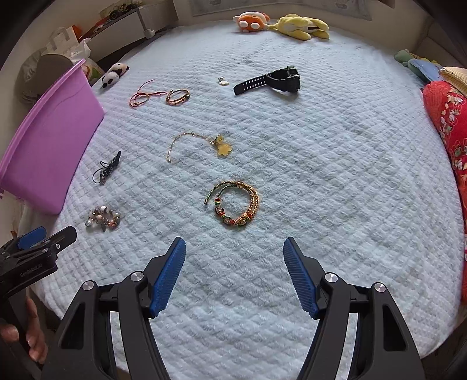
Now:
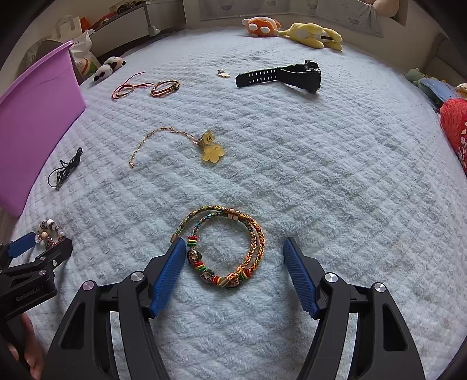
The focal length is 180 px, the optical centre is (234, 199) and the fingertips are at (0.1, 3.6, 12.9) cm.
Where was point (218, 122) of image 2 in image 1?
[225, 127]
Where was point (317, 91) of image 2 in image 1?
[298, 91]
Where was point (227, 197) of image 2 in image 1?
[235, 175]
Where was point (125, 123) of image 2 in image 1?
[152, 129]
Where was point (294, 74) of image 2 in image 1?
[278, 81]
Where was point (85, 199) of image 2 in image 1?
[136, 187]
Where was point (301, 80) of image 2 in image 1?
[284, 85]
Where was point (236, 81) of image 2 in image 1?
[234, 90]
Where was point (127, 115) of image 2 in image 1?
[152, 122]
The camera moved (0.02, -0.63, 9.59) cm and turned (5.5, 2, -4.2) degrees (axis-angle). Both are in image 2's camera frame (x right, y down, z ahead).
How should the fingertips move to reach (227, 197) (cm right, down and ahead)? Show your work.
Same point in image 1: (235, 175)
Lens distortion: small
Without the rotation = (235, 175) rotated by (-5.5, -2, 4.2) degrees = (230, 192)
Shift in y = 192 - 197 = -5 px, too small to triangulate
Depth by eye: about 13.4 cm
Right of the camera = (x - centre x) * depth / focal length = (227 - 234) * 13.4 / 180 = -0.5 cm
Down from the camera = (y - centre y) * depth / focal length = (197 - 199) * 13.4 / 180 = -0.1 cm
From the fingertips = (right, down, depth) - fingertips = (-0.5, -0.1, 13.4) - (0.1, 3.6, 12.9) = (-0.6, -3.7, 0.5) cm
Between the fingers? no
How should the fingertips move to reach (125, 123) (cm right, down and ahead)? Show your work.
Same point in image 1: (152, 129)
Lens distortion: too large to triangulate
Depth by eye: about 20.3 cm
Right of the camera: about -15.3 cm
Down from the camera: about -10.7 cm
From the fingertips = (right, down, depth) - fingertips = (-15.3, -10.7, 20.3) - (0.1, 3.6, 12.9) = (-15.4, -14.3, 7.4) cm
Between the fingers? no
